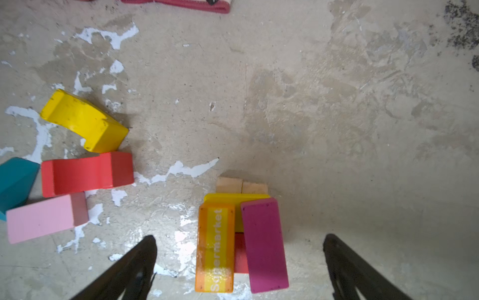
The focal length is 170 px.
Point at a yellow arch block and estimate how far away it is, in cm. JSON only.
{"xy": [67, 110], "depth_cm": 15.9}
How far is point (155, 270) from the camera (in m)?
0.167
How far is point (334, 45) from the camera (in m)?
0.187
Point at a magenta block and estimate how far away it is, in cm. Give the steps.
Location: (260, 211)
Opposite edges: (245, 247), (283, 242)
Span in the image = sqrt((283 - 245)**2 + (247 - 242)**2) = 38 px
Real span ~ 2.8 cm
Distance = focal length * real span / span in the image = 170 * 2.8 / 38 = 12.5 cm
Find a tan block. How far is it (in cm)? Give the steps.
Location: (230, 185)
Opposite edges: (216, 184), (242, 185)
Span in the image = sqrt((242 - 216)**2 + (185 - 184)**2) = 26 px
Real span ~ 2.5 cm
Distance = focal length * real span / span in the image = 170 * 2.5 / 26 = 16.3 cm
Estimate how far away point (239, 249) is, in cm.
13.2
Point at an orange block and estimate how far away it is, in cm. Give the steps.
Location: (215, 250)
Opposite edges: (197, 246), (234, 248)
Span in the image = sqrt((234 - 197)**2 + (248 - 246)**2) = 37 px
Real span ~ 2.7 cm
Distance = focal length * real span / span in the image = 170 * 2.7 / 37 = 12.4 cm
